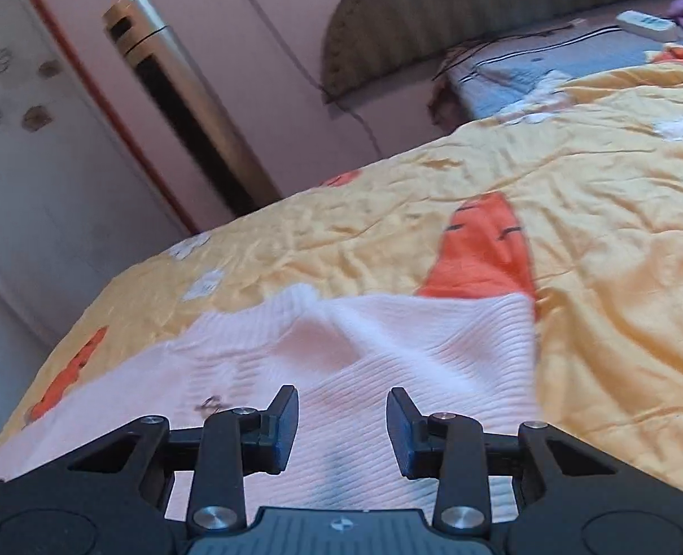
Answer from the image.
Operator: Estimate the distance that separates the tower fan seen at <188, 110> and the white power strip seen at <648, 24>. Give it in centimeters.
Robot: Estimated: 103.8 centimeters.
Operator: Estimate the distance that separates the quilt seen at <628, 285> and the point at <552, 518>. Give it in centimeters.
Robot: Estimated: 20.7 centimeters.
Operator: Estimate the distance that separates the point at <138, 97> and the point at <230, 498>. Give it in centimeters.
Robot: Estimated: 162.9 centimeters.
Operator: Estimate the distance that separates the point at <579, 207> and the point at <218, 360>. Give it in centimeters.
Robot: Estimated: 33.1 centimeters.
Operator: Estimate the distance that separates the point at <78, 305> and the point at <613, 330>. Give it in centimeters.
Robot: Estimated: 128.0 centimeters.
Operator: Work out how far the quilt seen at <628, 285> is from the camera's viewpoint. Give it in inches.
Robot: It's 8.1 inches away.
